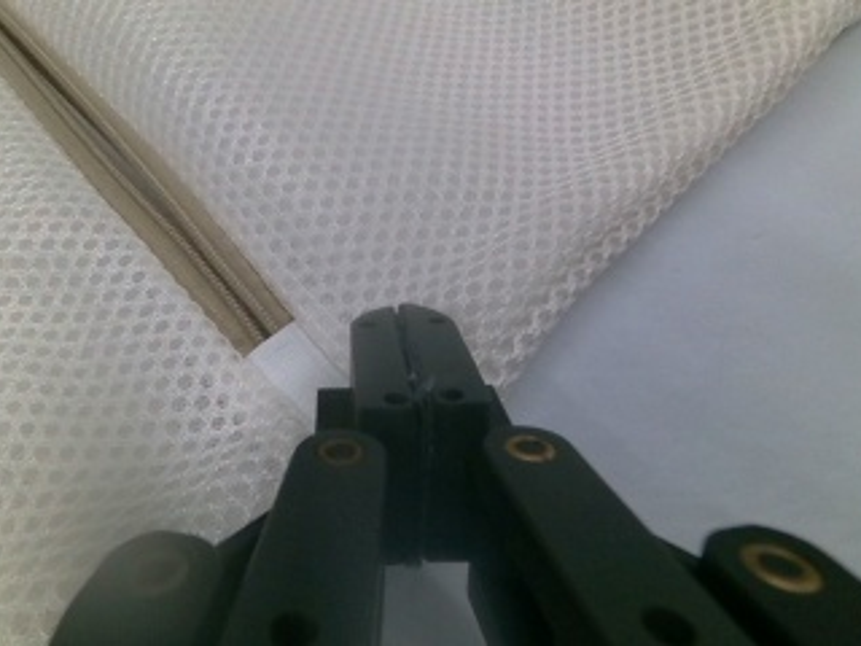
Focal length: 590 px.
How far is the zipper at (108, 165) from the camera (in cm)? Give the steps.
True size ≈ 1.6 cm
Edge pixels: (90, 182), (141, 138)
Size in pixels = √((141 - 90)² + (182 - 138)²) = 67 px
Distance from the camera = focal length × true size / size in pixels = 590 × 1.6 / 67 = 14.1 cm
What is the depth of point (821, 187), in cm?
13.8
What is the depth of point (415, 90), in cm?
14.3
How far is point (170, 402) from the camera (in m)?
0.093
